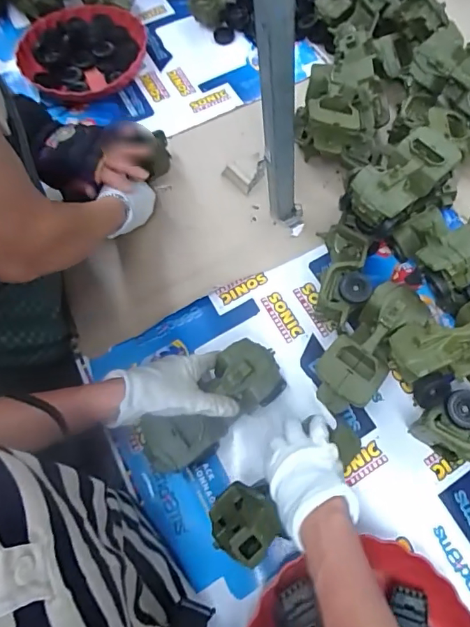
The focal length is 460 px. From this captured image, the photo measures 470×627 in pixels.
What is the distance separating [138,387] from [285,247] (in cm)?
32.5

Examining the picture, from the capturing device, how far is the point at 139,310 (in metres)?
0.715

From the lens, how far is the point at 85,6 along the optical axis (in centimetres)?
88.8

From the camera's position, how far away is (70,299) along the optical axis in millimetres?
731

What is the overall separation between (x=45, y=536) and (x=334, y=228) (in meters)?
0.522

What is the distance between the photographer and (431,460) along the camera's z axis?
1.927 ft

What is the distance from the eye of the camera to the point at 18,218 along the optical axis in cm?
39.5

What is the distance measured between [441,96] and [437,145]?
0.215 meters

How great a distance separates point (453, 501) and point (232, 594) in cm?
28.1

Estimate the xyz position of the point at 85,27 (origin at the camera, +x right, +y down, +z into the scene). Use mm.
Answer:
(-287, -559, 881)

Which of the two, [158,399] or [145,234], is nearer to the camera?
[158,399]

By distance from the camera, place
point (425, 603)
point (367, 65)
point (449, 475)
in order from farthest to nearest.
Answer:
point (367, 65) > point (449, 475) > point (425, 603)

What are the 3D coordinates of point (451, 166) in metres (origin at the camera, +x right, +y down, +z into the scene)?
(0.303, -0.207, 0.598)

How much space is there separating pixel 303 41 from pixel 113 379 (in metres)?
0.764

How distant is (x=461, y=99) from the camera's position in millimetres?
677

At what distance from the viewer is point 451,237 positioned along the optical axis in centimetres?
54.9

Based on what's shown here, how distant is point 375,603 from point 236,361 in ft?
0.973

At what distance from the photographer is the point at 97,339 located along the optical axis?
0.697 meters

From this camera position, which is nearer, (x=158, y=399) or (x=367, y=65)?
(x=158, y=399)

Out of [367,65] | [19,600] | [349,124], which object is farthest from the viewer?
[367,65]

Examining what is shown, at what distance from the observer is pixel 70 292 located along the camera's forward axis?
2.409 ft

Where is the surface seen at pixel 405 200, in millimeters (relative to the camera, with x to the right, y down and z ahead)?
(224, -149, 568)

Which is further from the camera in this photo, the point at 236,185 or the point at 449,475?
the point at 236,185
